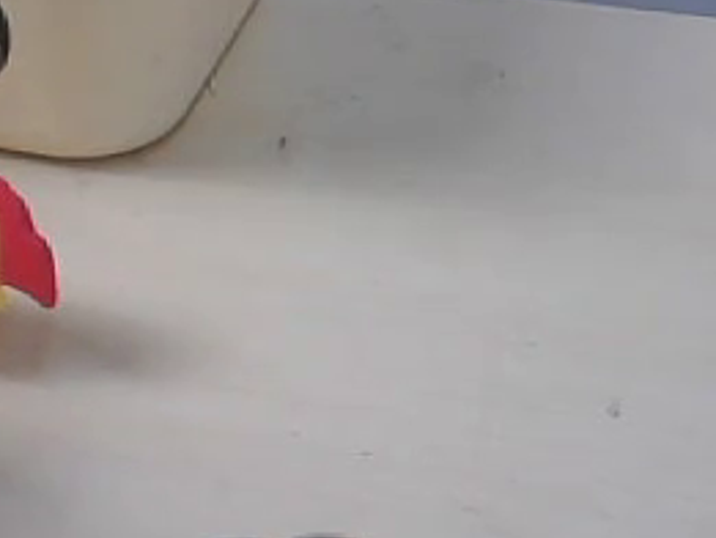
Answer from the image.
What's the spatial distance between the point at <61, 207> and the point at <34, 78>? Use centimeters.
4.7 centimeters
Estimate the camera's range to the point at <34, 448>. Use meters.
0.381 meters
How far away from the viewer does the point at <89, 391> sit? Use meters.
0.404 meters
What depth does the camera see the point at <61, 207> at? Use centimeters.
48.4 centimeters
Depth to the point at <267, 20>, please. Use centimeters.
62.7 centimeters
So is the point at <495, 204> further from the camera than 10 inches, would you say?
yes
